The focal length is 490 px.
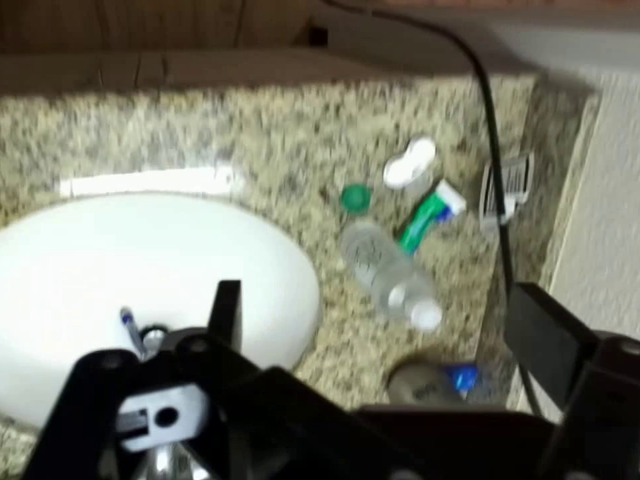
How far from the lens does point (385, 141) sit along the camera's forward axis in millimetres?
551

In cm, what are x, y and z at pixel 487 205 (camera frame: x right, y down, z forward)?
(20.5, -4.3, 61.8)

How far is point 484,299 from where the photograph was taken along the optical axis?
0.696 meters

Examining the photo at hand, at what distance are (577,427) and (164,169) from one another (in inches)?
18.15

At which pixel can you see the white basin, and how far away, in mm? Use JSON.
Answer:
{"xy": [125, 247], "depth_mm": 524}

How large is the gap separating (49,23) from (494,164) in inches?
46.73

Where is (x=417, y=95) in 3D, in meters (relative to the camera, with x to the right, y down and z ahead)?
(0.103, -0.155, 0.534)

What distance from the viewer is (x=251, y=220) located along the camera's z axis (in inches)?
21.61

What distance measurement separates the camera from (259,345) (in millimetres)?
618

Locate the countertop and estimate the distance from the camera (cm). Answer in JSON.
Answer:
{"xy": [293, 144], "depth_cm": 51.5}

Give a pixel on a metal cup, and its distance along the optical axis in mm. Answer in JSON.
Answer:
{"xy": [422, 386], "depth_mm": 655}

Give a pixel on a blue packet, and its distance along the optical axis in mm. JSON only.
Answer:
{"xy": [463, 375], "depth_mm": 712}

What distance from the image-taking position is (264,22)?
1356 mm

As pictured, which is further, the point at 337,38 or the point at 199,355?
the point at 337,38

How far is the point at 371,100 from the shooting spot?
520 mm

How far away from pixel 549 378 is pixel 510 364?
0.587 meters

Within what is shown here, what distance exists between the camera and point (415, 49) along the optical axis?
0.807m

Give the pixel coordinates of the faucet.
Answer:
[165, 463]

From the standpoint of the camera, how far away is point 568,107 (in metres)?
0.553

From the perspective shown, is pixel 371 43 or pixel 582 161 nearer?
pixel 582 161

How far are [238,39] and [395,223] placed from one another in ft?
3.212

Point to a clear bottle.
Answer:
(387,274)
